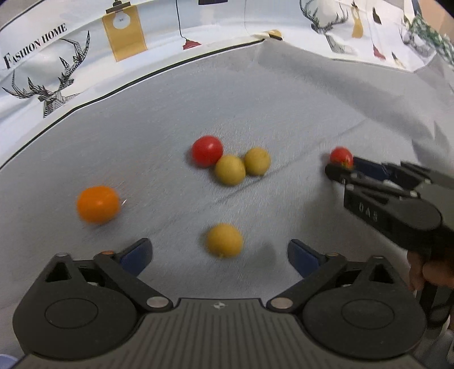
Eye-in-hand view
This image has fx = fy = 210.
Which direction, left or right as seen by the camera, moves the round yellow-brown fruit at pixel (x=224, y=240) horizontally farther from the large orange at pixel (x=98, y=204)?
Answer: right
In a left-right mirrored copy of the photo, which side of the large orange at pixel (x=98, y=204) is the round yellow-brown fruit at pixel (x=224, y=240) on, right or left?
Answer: left
